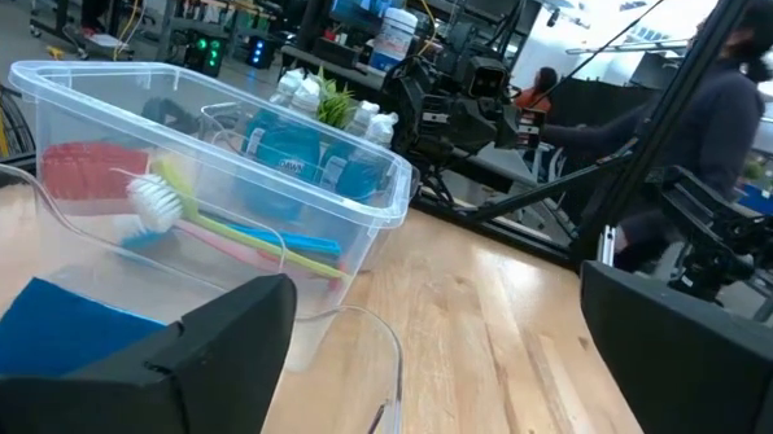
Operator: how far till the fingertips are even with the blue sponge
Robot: 8.1 cm
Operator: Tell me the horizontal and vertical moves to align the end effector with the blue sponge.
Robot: 18.2 cm to the left, 7.8 cm down
